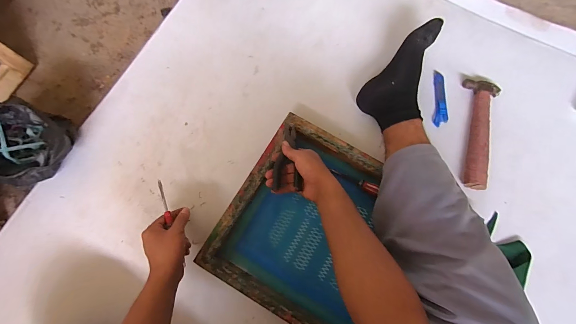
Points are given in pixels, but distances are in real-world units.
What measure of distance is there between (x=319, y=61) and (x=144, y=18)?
1.541ft

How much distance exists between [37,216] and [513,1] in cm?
124.6

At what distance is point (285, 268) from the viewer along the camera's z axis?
56.0cm

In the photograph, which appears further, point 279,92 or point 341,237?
point 279,92

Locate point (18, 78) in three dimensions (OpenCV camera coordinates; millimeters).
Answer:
(-635, -195, 657)

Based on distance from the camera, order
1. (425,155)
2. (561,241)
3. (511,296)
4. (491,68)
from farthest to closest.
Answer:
(491,68), (561,241), (425,155), (511,296)

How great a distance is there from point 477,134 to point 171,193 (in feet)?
2.22

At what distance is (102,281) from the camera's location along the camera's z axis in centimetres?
55.6

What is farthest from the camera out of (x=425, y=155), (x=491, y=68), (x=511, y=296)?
(x=491, y=68)

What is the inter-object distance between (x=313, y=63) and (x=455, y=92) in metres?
0.34

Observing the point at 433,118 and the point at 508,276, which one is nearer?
the point at 508,276

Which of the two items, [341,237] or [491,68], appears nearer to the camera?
[341,237]

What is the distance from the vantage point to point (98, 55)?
69.6cm

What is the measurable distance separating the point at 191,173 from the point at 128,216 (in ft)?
0.51

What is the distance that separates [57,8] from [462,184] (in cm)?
106.4

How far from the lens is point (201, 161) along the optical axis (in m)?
0.62

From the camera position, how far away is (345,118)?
0.64 m

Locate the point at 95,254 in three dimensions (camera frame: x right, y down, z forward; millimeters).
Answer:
(-391, 189, 567)

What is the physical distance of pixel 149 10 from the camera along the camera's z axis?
0.73m

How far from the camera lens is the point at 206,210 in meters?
0.60

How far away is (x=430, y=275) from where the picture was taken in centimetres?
41.5

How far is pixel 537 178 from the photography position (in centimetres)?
59.9

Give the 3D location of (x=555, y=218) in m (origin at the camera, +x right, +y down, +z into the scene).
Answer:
(0.560, 0.118, 0.583)
